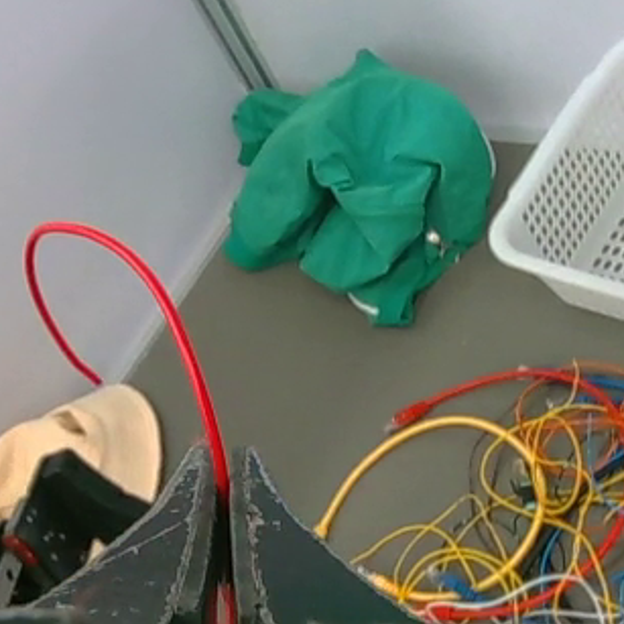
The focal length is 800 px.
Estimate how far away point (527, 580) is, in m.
0.581
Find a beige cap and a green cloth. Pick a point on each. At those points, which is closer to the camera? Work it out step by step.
Beige cap: pixel (108, 427), depth ≈ 82.7 cm
Green cloth: pixel (370, 175), depth ≈ 72.9 cm
Comparison: 72.9 < 82.7
Answer: green cloth
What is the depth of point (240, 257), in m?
0.891
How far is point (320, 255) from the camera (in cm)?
77.1
